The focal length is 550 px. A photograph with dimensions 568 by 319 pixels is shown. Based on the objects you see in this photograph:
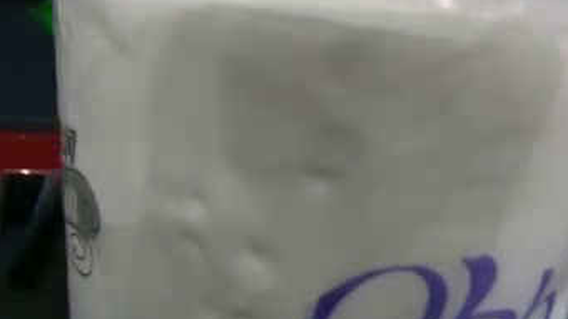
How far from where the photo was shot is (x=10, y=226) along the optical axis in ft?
2.581

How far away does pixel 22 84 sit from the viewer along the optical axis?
430mm

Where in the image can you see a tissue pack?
(373, 166)

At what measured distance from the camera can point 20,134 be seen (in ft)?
1.340

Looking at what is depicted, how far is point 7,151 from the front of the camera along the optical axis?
1.359ft
